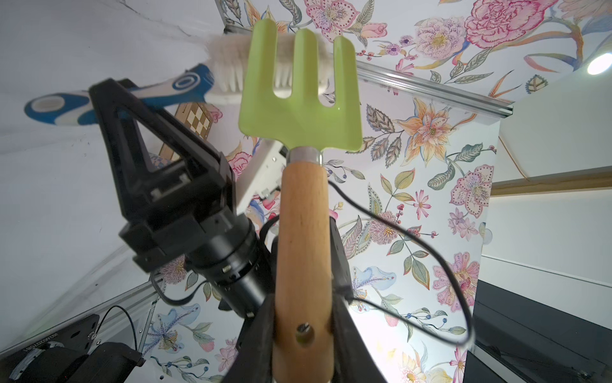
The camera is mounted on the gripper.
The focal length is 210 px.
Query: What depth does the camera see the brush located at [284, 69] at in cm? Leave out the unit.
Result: 12
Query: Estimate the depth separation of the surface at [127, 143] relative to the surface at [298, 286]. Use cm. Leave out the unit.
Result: 7
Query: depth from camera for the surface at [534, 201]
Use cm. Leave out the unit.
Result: 158
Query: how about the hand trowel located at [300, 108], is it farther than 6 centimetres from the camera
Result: yes
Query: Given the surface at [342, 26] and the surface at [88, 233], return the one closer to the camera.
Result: surface at [88, 233]
